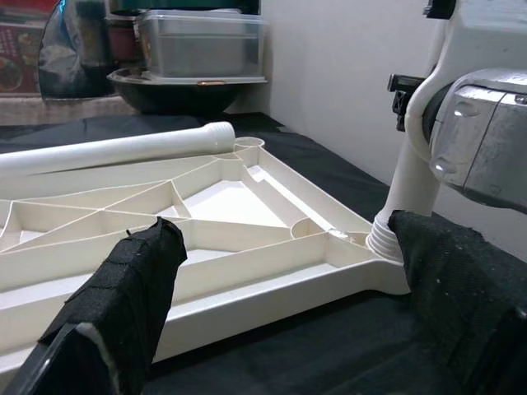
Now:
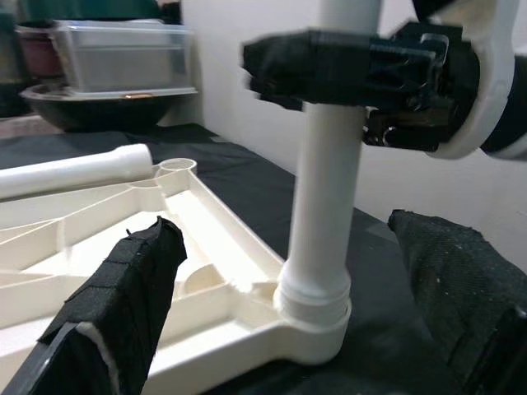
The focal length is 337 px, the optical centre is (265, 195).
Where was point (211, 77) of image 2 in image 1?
[282, 68]
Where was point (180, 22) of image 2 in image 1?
[257, 12]
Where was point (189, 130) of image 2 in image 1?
[255, 118]
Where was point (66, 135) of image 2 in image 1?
[143, 116]
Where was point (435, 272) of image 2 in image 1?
on the gripper
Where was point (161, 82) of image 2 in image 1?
[233, 70]
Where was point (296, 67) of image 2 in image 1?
moved
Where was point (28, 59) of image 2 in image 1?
[112, 44]
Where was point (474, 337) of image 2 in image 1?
on the gripper
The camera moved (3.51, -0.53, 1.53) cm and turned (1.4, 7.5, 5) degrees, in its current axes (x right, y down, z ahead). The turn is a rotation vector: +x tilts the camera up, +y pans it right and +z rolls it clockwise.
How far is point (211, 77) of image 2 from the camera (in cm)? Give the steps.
In image 1: (282, 68)
Lens distortion: small
With the camera's turn undone = (282, 68) rotated by (-1.4, -7.5, -5) degrees = (227, 78)
Shift in x = 227 - 211 = 16 px
Pixels from centre = 227 - 265 = -38 px
Depth = (focal length * move right - pixels from centre * move ahead) / shift = (337 * 3.51 - (-38) * 1.53) / 16 = (1182.87 - (-58.14)) / 16 = 1241.01 / 16 = 77.6 cm
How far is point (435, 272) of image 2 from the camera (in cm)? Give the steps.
In image 1: it moves with the camera, so can't triangulate
Depth ~ 8.2 cm
